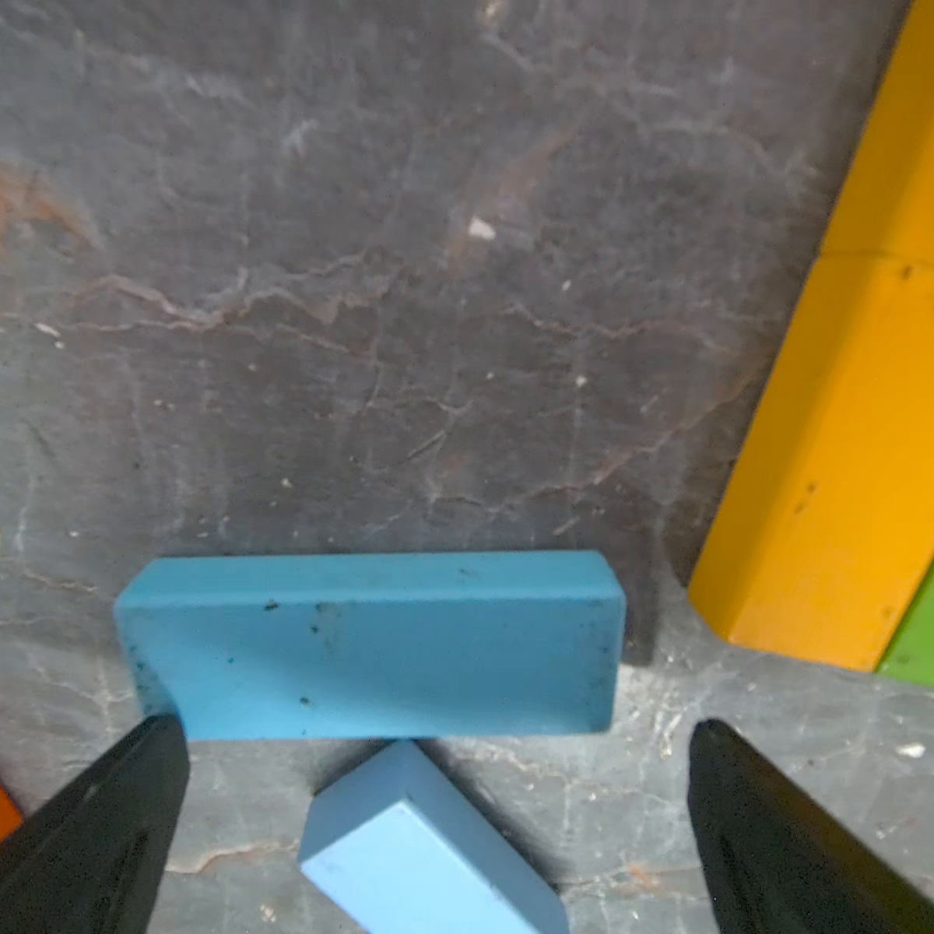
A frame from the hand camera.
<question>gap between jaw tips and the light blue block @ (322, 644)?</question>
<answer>28 mm</answer>
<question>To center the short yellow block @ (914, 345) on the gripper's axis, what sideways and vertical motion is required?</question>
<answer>70 mm to the right, 67 mm up</answer>
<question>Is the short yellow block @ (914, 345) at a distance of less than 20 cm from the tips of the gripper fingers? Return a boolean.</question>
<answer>true</answer>
